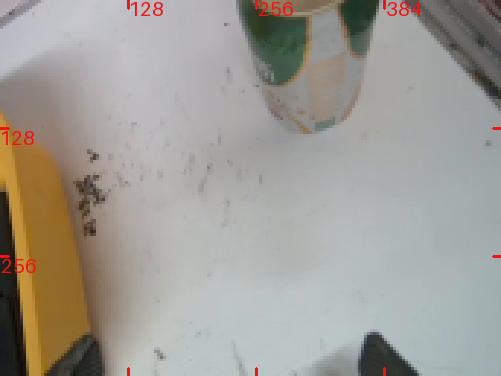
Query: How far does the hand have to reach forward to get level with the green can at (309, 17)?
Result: 8.1 cm
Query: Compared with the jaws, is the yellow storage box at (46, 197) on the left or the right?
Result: left
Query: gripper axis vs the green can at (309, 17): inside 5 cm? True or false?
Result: false
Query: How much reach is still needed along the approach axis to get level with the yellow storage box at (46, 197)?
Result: 12.6 cm
